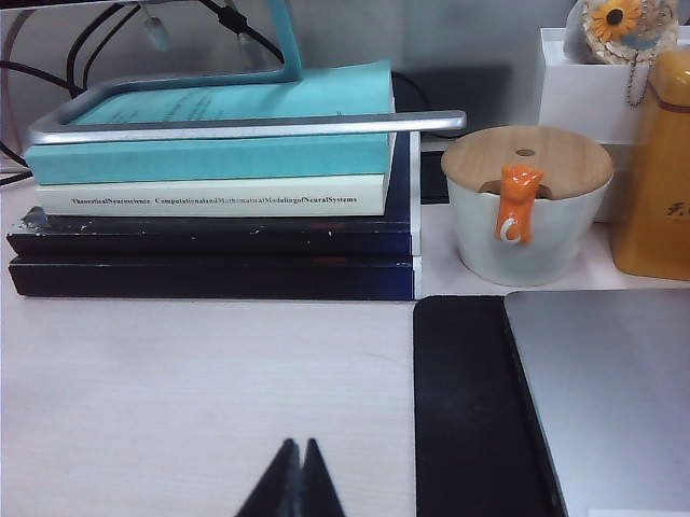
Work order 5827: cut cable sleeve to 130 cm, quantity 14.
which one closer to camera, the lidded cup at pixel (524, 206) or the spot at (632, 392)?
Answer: The spot at (632, 392)
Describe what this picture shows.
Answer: A pale desk holds a stack of books with a metal frame on top, a cup with a wooden lid, a yellow container and a flat silver object on a black mat, with dark gripper tips at the bottom edge.
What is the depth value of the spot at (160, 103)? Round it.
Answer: Around 41 cm
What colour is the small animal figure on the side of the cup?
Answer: The small animal figure is orange.
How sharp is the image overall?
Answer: Slightly soft and grainy
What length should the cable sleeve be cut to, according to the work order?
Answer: The cable sleeve should be cut to 130 cm.
